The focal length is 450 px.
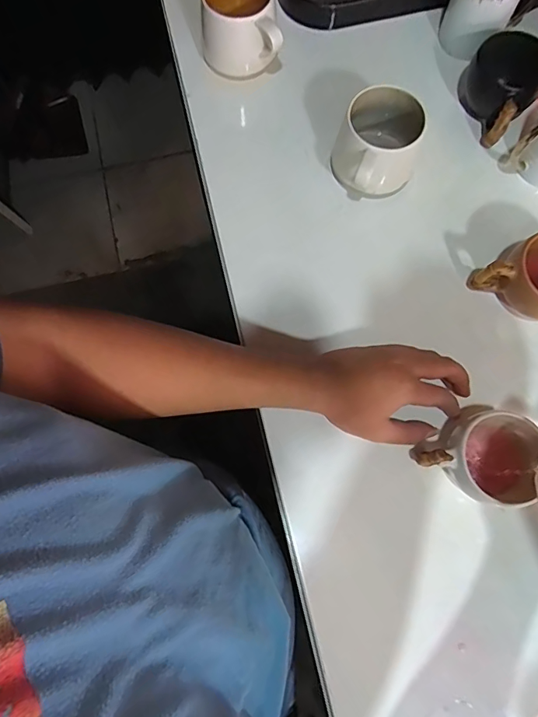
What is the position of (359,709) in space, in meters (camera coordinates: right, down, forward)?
(0.076, 0.296, 0.380)

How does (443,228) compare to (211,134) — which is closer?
(443,228)

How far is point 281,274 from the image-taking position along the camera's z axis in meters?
0.49

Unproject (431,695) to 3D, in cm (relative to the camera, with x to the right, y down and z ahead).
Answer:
(13.9, 28.7, 38.3)

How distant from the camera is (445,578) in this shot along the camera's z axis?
1.332ft

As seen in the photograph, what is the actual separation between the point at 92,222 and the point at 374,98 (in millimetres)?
1488

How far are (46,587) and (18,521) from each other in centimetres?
2.7

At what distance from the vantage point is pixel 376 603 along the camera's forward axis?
0.41 m

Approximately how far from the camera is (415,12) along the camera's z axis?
559mm

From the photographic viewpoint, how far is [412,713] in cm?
38.0

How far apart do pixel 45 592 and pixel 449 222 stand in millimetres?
489

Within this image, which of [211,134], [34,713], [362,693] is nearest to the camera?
[34,713]

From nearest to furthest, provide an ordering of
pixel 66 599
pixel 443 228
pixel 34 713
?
pixel 34 713 < pixel 66 599 < pixel 443 228

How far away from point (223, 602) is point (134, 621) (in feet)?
0.27

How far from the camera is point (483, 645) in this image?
1.279ft

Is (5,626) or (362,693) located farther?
(362,693)

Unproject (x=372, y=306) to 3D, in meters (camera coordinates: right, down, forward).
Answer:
(0.111, -0.056, 0.481)

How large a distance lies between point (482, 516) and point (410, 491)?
0.07 m

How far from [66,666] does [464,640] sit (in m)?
0.36

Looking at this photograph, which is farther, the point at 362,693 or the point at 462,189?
the point at 462,189

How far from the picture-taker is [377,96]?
45.3 centimetres

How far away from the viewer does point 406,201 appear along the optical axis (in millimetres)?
499

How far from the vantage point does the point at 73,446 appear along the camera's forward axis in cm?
22.0
